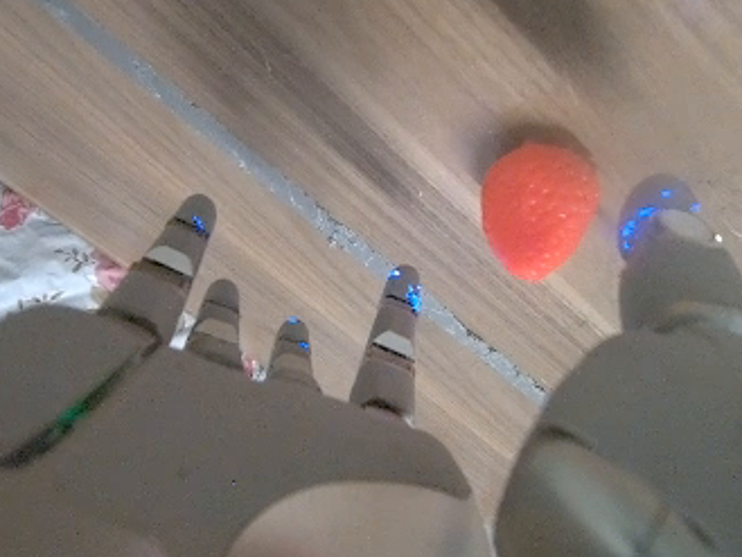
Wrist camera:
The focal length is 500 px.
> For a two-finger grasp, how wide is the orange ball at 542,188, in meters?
0.036
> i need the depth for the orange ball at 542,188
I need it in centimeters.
16.9
